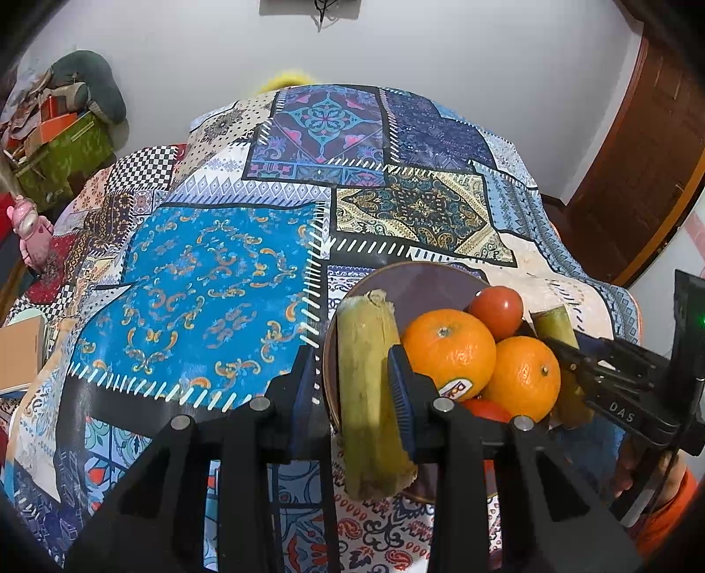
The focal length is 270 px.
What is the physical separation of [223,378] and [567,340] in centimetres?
26.1

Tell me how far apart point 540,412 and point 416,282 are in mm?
143

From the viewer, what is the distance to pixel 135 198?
502 millimetres

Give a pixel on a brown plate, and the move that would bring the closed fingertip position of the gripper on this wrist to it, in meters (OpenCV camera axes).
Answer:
(423, 287), offset (0.059, -0.032, 0.090)

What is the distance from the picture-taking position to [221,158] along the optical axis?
318 millimetres

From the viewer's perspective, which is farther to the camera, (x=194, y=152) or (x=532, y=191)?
(x=532, y=191)

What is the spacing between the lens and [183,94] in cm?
82.6

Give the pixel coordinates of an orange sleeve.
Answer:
(671, 515)

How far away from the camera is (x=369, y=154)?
0.374 meters

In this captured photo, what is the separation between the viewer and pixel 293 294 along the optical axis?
202 mm

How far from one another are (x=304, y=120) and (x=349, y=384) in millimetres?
401

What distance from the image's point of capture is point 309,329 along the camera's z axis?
0.188m

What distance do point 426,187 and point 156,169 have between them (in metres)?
0.666

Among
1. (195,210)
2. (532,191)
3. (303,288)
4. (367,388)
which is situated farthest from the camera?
(532,191)

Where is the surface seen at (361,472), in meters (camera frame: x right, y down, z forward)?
(0.004, 0.080, 0.095)

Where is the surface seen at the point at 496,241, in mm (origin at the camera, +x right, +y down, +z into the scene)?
(192, -58, 326)

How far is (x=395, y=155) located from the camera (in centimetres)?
38.5

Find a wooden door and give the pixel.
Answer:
[652, 154]

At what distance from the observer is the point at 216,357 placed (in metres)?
0.161

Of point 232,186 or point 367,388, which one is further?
point 232,186
